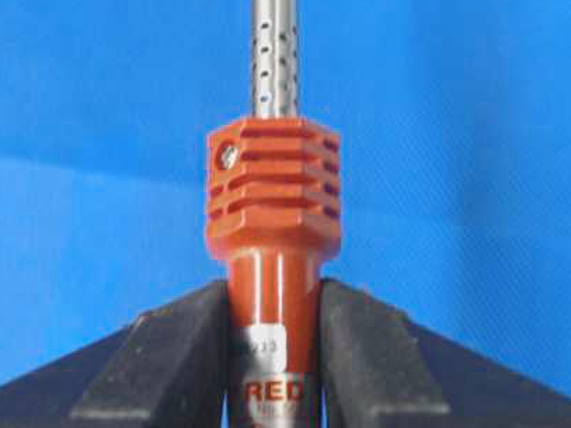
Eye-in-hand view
How much distance separates the camera from point [511, 271]? In cm, please.
The depth is 22.2 cm.

I want to know how far point [512, 107] is from the camera. In cm, please.
22.8 cm or so.

Please report the distance between the lens and point [497, 14]. In cm, please.
It's roughly 23.2 cm from the lens.

Compute the norm of the vector from point [552, 190] to point [38, 107]. In cm, please.
Close to 14.1 cm.

depth of point [284, 237]
In cm, please.
Roughly 15.4 cm from the viewpoint.

What's the depth to point [38, 107]? In cm, please.
Point [38, 107] sits about 25.8 cm away.

What distance is point [552, 190] from the camera at? In cm, please.
The depth is 22.3 cm.

Between point [373, 108] and point [497, 14], what's the distance? In cm, please.
Around 3.8 cm.

